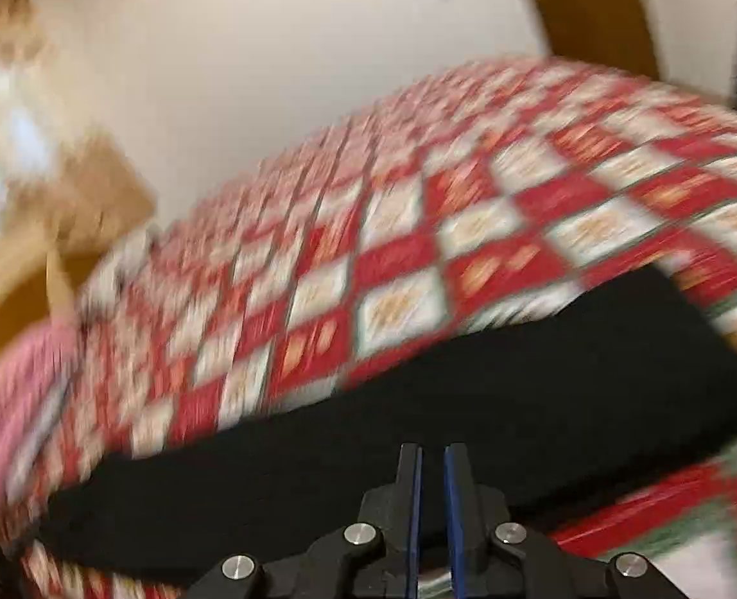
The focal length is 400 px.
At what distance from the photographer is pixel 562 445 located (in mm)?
165

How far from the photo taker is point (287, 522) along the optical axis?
0.791 feet

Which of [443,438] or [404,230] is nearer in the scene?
[443,438]

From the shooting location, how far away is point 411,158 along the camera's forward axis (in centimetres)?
67.0

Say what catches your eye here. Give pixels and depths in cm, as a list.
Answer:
- pants (488, 392): 22.0 cm
- cover (424, 232): 45.7 cm

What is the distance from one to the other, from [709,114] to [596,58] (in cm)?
209.7

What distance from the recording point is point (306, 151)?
1269 mm

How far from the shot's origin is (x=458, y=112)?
31.61 inches

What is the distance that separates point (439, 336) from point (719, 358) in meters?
0.203

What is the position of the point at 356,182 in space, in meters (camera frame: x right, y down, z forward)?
(-0.026, -0.215, 0.703)

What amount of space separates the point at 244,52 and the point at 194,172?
0.782 meters

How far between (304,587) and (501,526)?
0.141 ft

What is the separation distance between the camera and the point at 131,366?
651 millimetres

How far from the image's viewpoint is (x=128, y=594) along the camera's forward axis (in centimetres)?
27.8

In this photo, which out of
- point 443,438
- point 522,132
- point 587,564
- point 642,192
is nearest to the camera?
point 587,564

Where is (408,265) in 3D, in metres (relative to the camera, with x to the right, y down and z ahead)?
(0.042, -0.036, 0.414)

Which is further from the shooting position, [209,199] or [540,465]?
[209,199]

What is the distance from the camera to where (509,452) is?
0.593 feet
